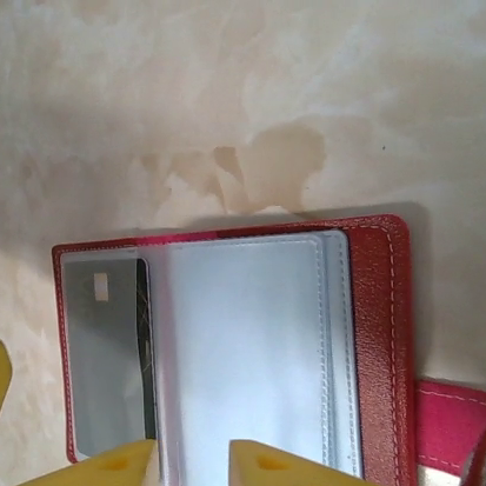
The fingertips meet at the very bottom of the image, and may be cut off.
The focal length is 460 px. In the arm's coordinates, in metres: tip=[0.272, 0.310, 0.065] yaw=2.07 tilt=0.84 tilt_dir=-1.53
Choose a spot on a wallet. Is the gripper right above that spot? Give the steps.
Wallet: at (267, 334)
Where the gripper would land: (317, 401)
Offset right in the picture ≈ -0.016 m
Offset up in the picture ≈ 0.017 m
Picture right, in the arm's axes = (cos(yaw), sin(yaw)) = (cos(2.07), sin(2.07)) = (-0.479, 0.878)
Picture up, in the arm's axes = (-sin(yaw), cos(yaw)) = (-0.878, -0.479)
Move = offset right * picture right + offset up * picture up = -0.016 * (-0.479, 0.878) + 0.017 * (-0.878, -0.479) = (-0.007, -0.022) m
New position = tip + move = (0.272, 0.310) + (-0.007, -0.022) = (0.265, 0.288) m
Length of the move = sqrt((-0.007)^2 + (-0.022)^2) = 0.023 m
Lined up (within 0.02 m)? 0.023 >= 0.02, so no
